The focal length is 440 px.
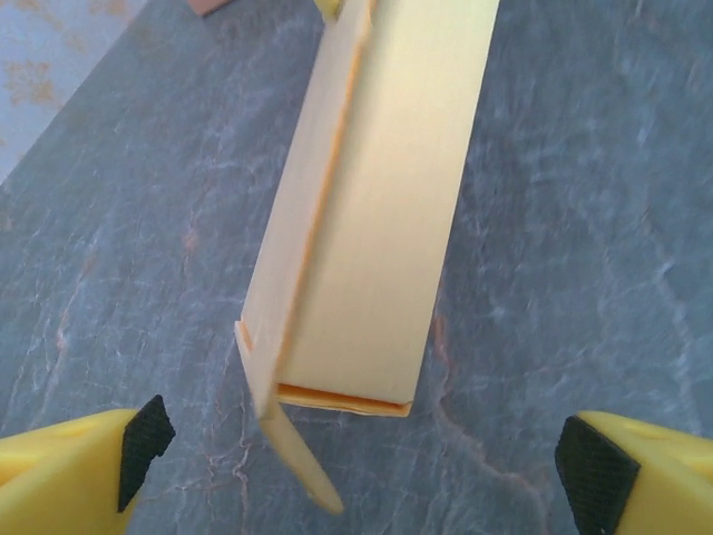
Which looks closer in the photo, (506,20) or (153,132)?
(506,20)

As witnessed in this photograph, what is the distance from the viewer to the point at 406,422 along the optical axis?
173 millimetres

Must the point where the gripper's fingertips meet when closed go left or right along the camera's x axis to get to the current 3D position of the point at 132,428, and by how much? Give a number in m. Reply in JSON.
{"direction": "left", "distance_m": 0.045}

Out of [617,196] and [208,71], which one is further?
[208,71]

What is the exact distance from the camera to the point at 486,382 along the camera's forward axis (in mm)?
167

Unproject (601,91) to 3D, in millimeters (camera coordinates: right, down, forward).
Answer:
(119, -84, 206)

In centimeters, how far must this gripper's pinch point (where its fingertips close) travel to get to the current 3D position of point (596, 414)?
4.8

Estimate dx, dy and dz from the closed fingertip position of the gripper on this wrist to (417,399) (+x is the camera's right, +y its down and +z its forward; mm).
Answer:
(25, 18, 82)

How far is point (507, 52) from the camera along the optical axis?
245mm

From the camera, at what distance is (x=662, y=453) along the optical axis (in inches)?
2.76

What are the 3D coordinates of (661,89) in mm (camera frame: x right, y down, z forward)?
(138, -80, 194)

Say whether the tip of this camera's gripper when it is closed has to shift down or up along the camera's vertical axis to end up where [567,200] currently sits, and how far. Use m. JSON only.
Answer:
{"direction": "up", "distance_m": 0.064}

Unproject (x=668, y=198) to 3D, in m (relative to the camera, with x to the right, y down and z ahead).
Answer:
(0.125, -0.027, 0.170)

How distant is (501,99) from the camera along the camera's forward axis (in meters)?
0.230

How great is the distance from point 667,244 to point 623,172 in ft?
0.125

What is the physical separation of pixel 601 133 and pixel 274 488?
0.694 feet

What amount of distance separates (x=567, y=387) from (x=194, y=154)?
0.969 feet

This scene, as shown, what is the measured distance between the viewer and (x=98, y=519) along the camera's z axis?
3.02 inches

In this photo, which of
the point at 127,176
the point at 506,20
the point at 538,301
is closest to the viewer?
the point at 538,301

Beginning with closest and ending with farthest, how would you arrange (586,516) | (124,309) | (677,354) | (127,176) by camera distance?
(586,516), (677,354), (124,309), (127,176)

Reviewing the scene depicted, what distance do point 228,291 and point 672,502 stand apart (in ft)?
0.720

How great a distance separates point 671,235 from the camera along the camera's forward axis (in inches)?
6.45

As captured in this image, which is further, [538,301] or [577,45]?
[577,45]

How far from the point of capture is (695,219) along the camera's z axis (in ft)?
0.534

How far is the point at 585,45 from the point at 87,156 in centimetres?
41.8

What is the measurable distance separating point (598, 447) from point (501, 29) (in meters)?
0.250

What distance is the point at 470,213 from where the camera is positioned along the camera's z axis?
0.206m
